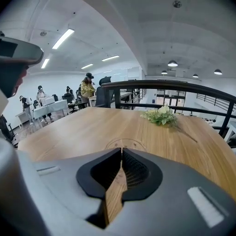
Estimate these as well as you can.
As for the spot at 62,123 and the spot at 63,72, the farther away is the spot at 63,72.
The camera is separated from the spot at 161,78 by 17.0 feet.
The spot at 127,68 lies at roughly 15.1 feet from the camera.
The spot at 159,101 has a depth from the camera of 22.2 feet.
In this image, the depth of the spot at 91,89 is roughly 6.4 feet.
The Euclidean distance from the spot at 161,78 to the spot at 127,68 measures 11.0 feet.
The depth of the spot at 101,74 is 18.1 feet.
